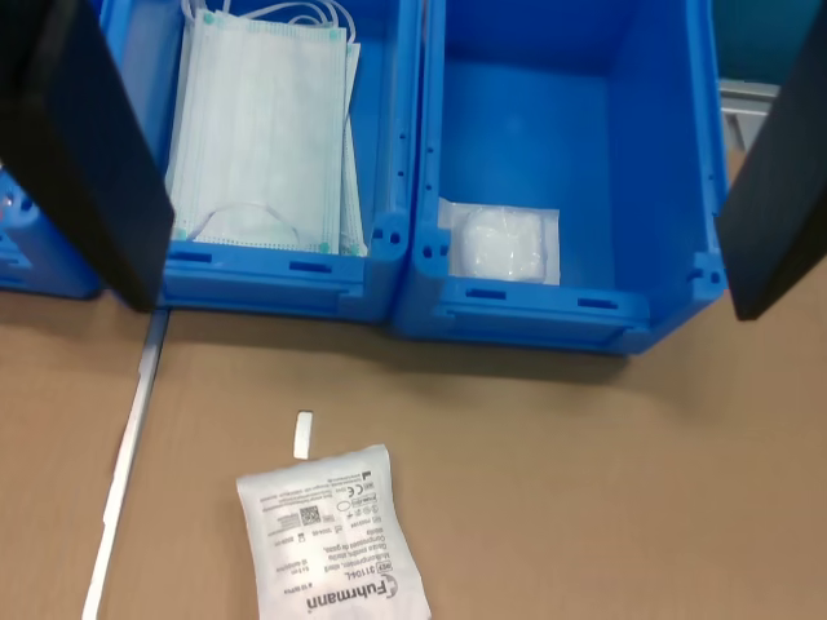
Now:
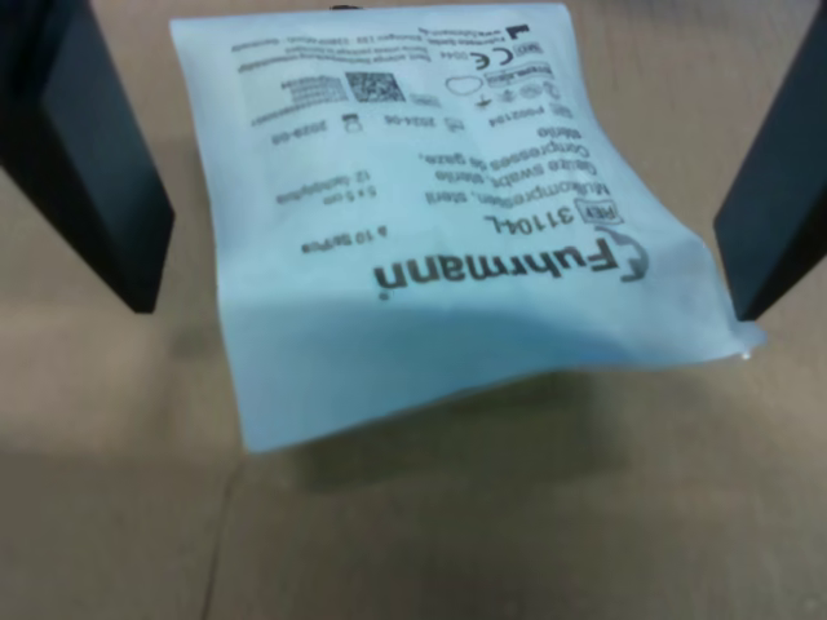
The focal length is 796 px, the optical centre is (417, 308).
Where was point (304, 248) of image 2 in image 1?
[285, 591]
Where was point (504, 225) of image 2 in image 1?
[351, 575]
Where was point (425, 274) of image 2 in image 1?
[323, 602]
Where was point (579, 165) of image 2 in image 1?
[379, 546]
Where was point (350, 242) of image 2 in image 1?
[300, 589]
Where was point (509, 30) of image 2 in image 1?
[363, 474]
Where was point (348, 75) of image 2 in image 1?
[300, 510]
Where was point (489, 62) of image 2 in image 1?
[353, 492]
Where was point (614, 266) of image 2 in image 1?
[385, 592]
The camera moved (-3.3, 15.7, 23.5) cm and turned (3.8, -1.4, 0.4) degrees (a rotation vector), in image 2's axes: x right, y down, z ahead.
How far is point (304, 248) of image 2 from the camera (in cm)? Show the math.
In image 1: (285, 591)
Lens distortion: small
Corrected for the turn = (285, 591) rotated by (-3.8, 1.4, -0.4) degrees = (304, 652)
Disparity in y = 652 - 248 = 404 px
Pixels from centre = 652 - 308 = 344 px
Depth = (focal length * move down - pixels from centre * move ahead) / disparity = (796 * 15.7 - 344 * 23.5) / 404 = (12497.2 - 8084) / 404 = 4413.2 / 404 = 10.9 cm
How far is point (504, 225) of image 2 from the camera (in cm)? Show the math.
In image 1: (351, 575)
Lens distortion: small
Corrected for the turn = (351, 575) rotated by (-3.8, 1.4, -0.4) degrees = (371, 635)
Disparity in y = 635 - 225 = 410 px
Pixels from centre = 635 - 308 = 327 px
Depth = (focal length * move down - pixels from centre * move ahead) / disparity = (796 * 15.7 - 327 * 23.5) / 410 = (12497.2 - 7684.5) / 410 = 4812.7 / 410 = 11.7 cm
